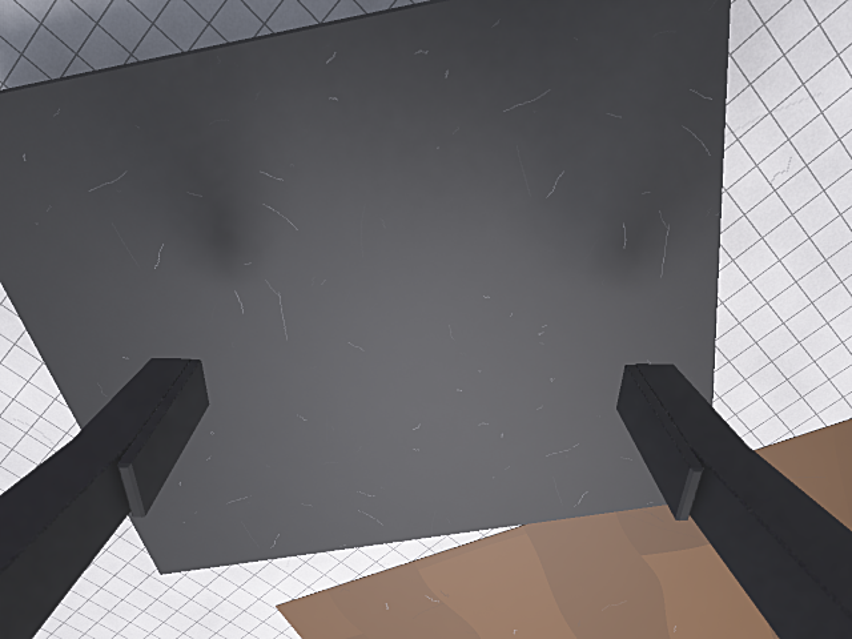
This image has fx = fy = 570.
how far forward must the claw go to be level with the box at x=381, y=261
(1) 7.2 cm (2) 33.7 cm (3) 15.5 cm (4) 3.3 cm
(4)
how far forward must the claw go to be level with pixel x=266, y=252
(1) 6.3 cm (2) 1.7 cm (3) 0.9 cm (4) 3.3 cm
(4)
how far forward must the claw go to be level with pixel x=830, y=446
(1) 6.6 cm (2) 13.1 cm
(1)
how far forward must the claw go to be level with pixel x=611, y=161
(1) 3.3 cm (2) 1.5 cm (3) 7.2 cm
(1)
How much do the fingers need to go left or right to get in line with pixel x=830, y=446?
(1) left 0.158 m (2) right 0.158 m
(2)
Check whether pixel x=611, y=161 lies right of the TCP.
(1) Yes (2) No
(1)
